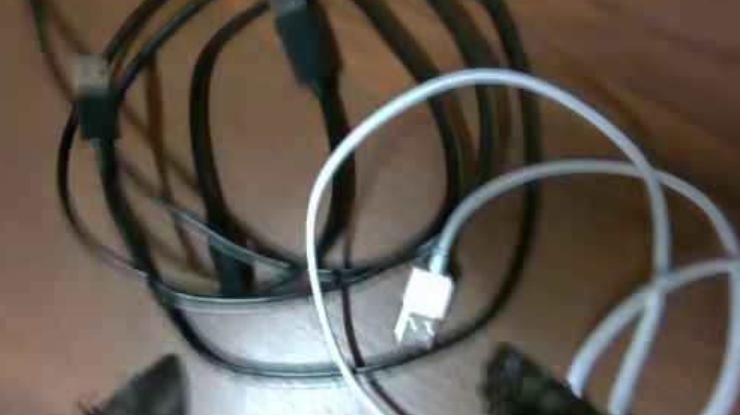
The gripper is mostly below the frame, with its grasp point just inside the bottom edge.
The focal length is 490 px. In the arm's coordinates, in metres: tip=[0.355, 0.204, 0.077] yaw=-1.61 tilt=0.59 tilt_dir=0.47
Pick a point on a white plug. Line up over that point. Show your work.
White plug: pixel (429, 289)
Spot straight below the gripper: (399, 339)
Offset right in the image: about 0.011 m
Offset up in the image: about 0.018 m
Image right, in the arm's axes = (cos(yaw), sin(yaw)) = (cos(-1.61), sin(-1.61)) = (-0.039, -0.999)
Image up, in the arm's axes = (-sin(yaw), cos(yaw)) = (0.999, -0.039)
Move = offset right * image right + offset up * image up = 0.011 * (-0.039, -0.999) + 0.018 * (0.999, -0.039) = (0.018, -0.012) m
New position = tip + move = (0.355, 0.204) + (0.018, -0.012) = (0.373, 0.192) m
Distance to move = sqrt(0.018^2 + (-0.012)^2) = 0.022 m
Lined up already (within 0.02 m)? 0.022 >= 0.02, so no
